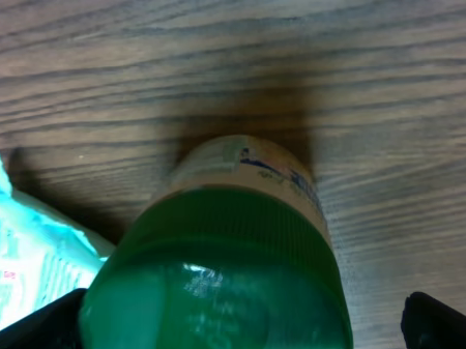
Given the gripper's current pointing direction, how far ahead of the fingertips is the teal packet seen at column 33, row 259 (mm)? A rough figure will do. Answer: about 47 millimetres
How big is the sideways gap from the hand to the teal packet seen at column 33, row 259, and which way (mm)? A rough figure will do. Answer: left: 96 millimetres
